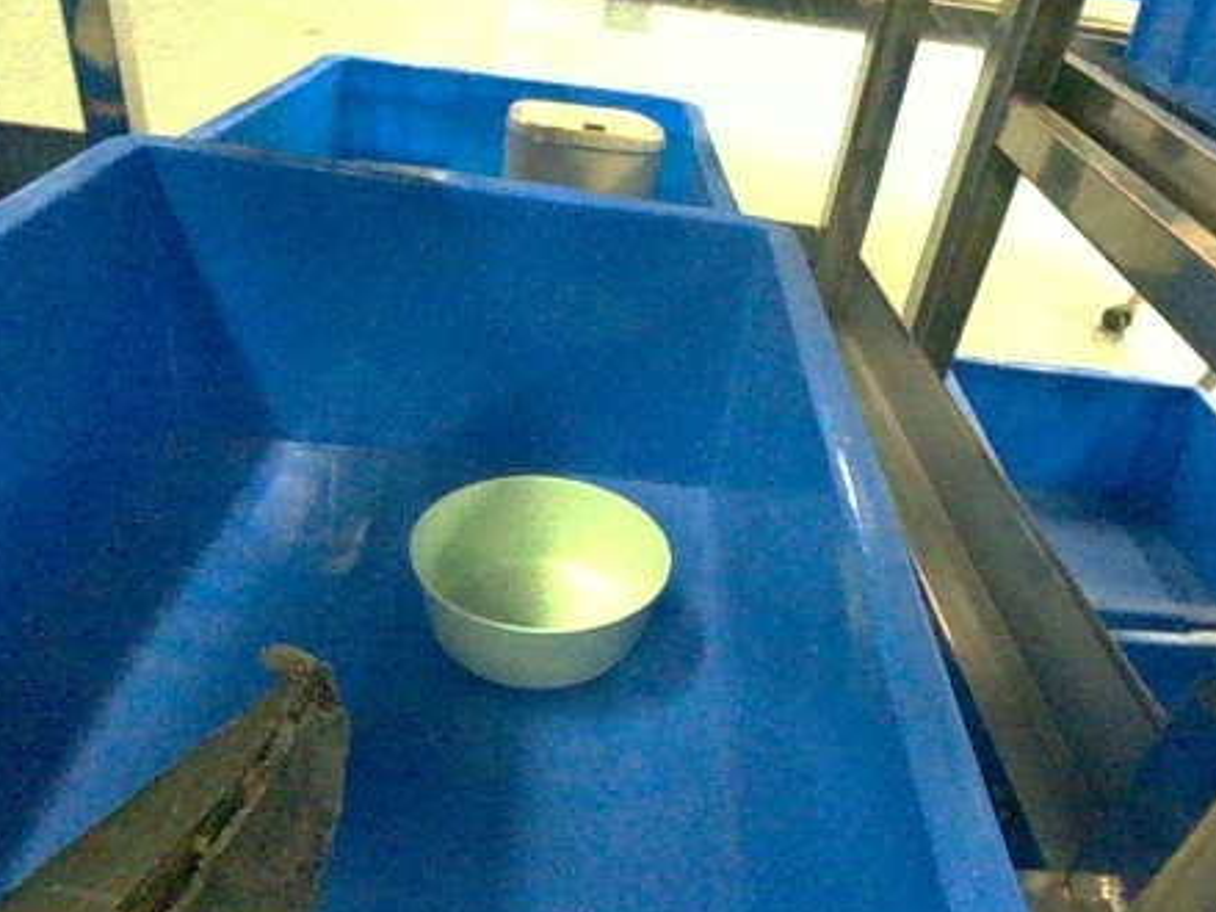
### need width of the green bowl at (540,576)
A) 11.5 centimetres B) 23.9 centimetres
A

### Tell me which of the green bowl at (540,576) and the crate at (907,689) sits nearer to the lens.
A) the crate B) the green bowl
A

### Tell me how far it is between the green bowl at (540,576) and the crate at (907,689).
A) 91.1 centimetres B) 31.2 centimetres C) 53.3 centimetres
B

